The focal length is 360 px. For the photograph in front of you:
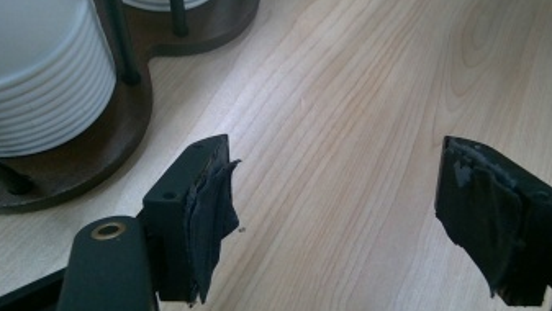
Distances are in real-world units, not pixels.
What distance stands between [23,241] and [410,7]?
0.263 metres

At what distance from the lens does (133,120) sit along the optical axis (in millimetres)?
168

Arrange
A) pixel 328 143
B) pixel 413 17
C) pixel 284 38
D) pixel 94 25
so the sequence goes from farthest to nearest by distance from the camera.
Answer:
pixel 413 17 → pixel 284 38 → pixel 328 143 → pixel 94 25

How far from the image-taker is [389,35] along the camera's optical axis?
23.4 centimetres

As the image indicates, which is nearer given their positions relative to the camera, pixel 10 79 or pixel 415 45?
pixel 10 79

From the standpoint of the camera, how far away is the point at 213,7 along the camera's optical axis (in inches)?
7.92

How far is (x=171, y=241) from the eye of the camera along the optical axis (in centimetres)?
7.3

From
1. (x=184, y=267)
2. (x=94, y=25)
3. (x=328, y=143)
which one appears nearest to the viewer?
(x=184, y=267)

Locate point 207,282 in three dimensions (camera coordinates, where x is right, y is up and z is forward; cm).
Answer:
(-1.6, -3.0, 8.4)

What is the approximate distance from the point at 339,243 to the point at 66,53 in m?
0.138

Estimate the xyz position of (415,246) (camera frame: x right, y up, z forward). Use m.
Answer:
(0.073, -0.047, 0.180)

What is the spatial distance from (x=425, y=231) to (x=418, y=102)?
82mm

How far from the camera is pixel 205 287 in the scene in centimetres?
8.3

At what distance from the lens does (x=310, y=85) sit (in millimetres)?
206

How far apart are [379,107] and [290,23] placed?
0.249 ft

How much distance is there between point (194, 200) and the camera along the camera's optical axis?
7.7cm

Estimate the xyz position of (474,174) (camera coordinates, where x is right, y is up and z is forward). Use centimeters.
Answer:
(4.9, -0.5, 8.4)

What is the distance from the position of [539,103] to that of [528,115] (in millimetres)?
17

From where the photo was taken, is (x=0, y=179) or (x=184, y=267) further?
(x=0, y=179)

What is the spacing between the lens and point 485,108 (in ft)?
0.743

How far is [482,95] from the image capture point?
0.231m

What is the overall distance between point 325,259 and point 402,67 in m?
0.134

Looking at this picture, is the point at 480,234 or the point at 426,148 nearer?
the point at 480,234
